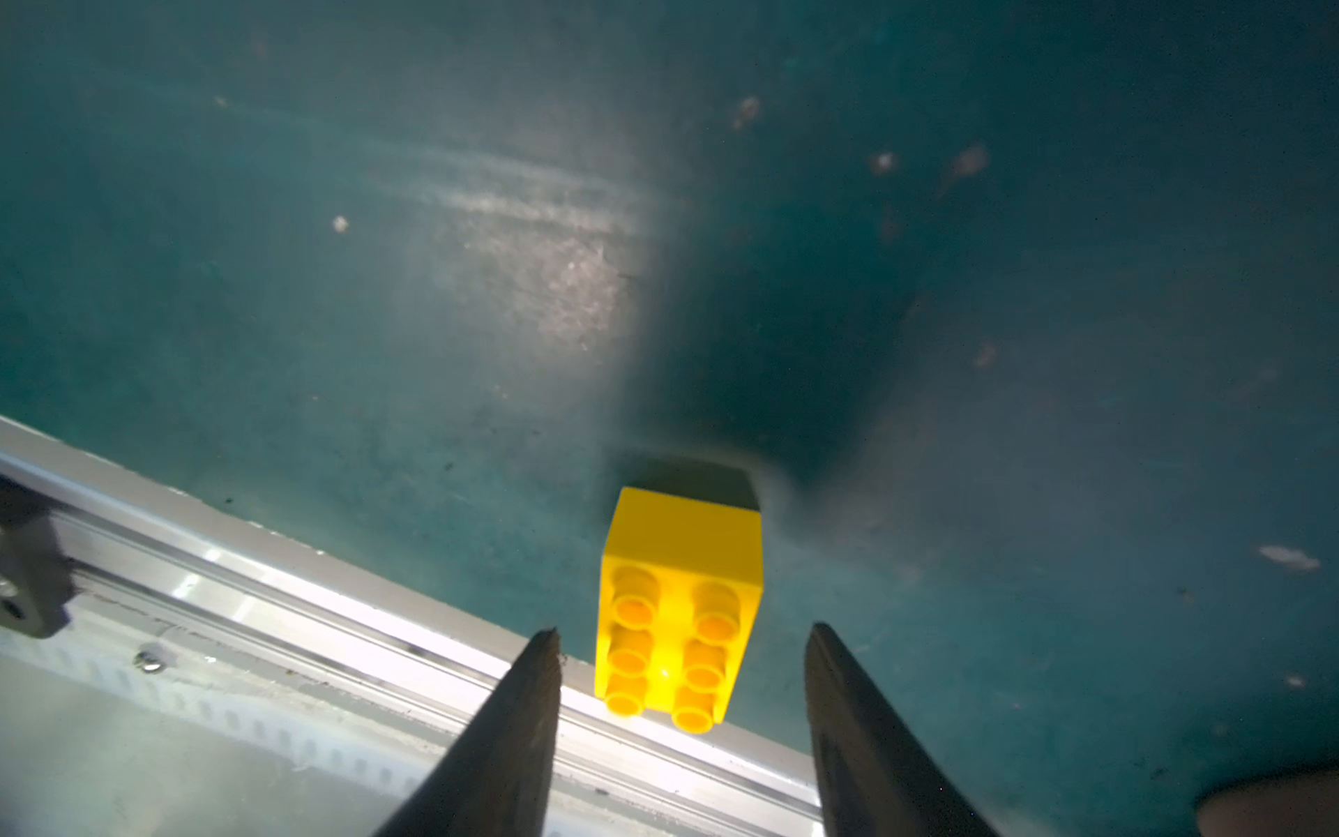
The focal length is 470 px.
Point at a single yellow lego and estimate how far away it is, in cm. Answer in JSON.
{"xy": [677, 616], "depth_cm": 9.5}
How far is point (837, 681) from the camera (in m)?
0.077
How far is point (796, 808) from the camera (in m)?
0.173
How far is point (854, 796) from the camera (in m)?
0.075
